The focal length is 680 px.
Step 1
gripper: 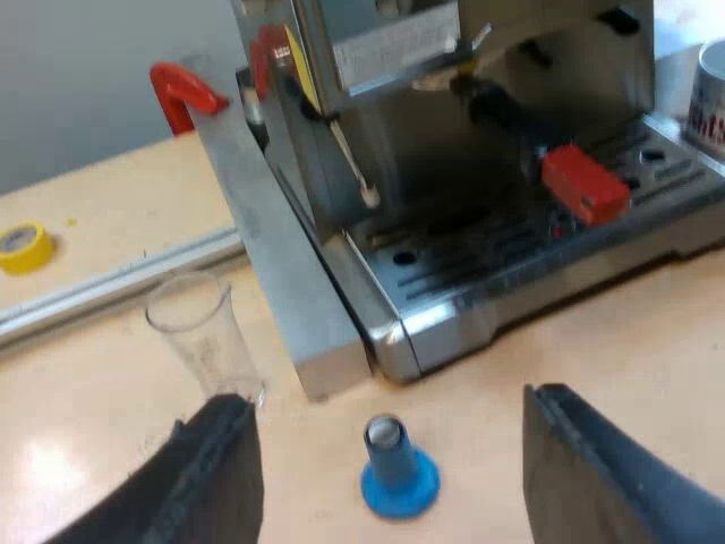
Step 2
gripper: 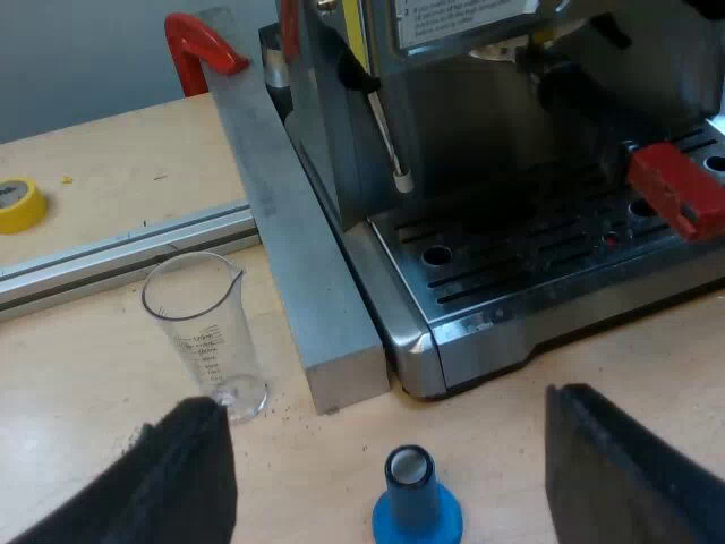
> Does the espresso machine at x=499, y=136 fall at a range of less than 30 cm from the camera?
No.
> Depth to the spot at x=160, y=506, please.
8.4 cm.
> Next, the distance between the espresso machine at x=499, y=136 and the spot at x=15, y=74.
57.0 cm.
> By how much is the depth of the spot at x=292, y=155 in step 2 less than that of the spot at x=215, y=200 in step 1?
14.4 cm.
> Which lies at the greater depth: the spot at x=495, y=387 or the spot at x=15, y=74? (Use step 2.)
The spot at x=15, y=74.
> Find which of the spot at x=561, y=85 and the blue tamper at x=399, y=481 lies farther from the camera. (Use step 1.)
The spot at x=561, y=85.
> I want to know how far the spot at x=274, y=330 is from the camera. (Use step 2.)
51.0 cm.
